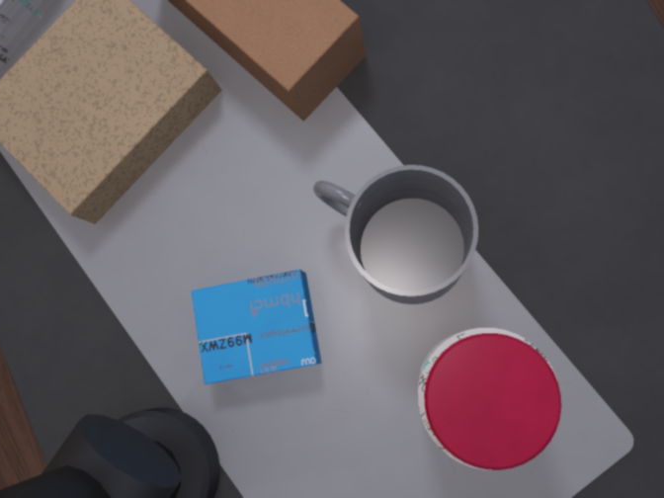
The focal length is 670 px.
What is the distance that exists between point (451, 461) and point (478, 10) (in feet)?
1.157

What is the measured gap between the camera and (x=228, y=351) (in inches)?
19.50

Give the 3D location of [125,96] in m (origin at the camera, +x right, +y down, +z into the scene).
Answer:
(-0.160, -0.118, 0.520)

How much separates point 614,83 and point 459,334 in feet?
0.846

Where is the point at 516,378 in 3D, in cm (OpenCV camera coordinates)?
(10.2, 7.2, 37.1)

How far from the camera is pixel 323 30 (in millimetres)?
480

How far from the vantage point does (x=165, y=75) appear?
51.9 centimetres

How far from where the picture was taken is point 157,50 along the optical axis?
1.714 feet

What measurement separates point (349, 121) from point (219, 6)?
13.1 centimetres

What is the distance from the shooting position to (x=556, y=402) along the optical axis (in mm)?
367

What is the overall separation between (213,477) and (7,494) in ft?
0.647

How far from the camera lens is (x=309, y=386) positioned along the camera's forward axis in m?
0.513

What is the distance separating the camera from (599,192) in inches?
20.00

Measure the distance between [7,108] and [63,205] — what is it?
95mm

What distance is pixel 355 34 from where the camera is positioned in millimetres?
497

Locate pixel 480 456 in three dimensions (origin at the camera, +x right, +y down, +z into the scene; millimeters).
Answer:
(81, 113, 368)

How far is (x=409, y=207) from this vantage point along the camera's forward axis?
0.519 m
